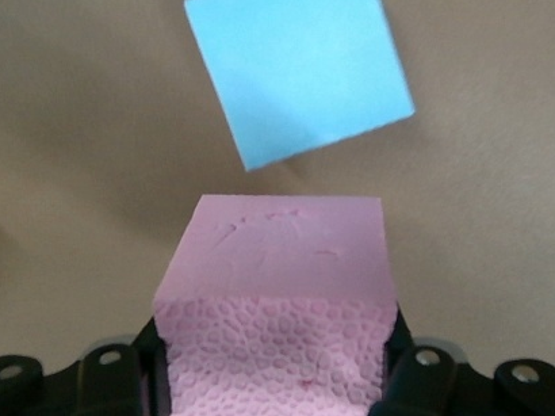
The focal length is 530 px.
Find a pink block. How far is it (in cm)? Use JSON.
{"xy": [276, 294], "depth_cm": 12.8}
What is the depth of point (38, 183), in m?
0.234
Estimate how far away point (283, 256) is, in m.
0.142
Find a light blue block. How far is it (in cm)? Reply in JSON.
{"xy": [294, 39], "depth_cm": 16.8}
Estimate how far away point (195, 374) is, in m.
0.131
